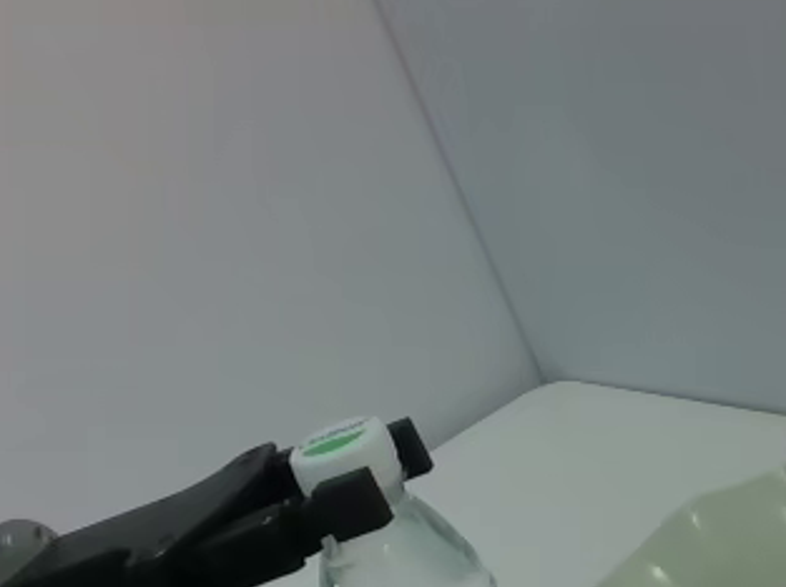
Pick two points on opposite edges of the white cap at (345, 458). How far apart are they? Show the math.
Physical size ≈ 3.3 cm
Opposite edges: (290, 466), (394, 451)
Apparent size = √((394 − 290)² + (466 − 451)²) = 105 px
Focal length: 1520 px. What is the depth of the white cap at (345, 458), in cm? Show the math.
Distance = focal length × physical size ÷ apparent size = 1520 × 3.3 ÷ 105 = 47.8 cm
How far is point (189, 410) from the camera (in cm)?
93.7
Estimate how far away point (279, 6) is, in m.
0.924
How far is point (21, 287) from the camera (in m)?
0.877
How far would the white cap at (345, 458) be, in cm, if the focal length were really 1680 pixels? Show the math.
Distance = focal length × physical size ÷ apparent size = 1680 × 3.3 ÷ 105 = 52.8 cm
